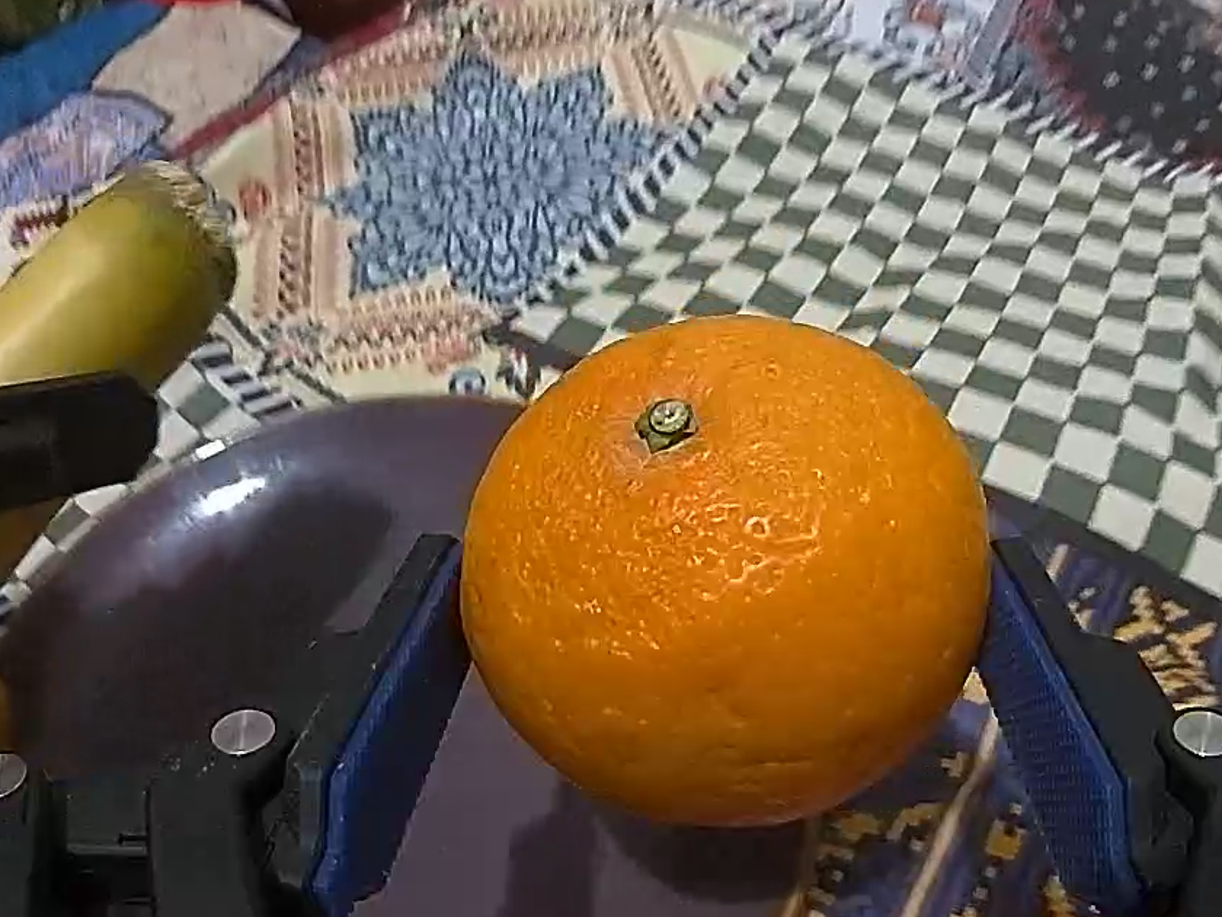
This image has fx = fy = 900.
Pushing the orange at pixel (722, 580) to the patchwork cloth at pixel (1142, 363) moves it, in depth from the camera, farther
Sliding the orange at pixel (722, 580) over to the patchwork cloth at pixel (1142, 363) would move it in the image in this vertical direction: up.
The patchwork cloth at pixel (1142, 363), when compared with the orange at pixel (722, 580) in the photo, sits on the right.
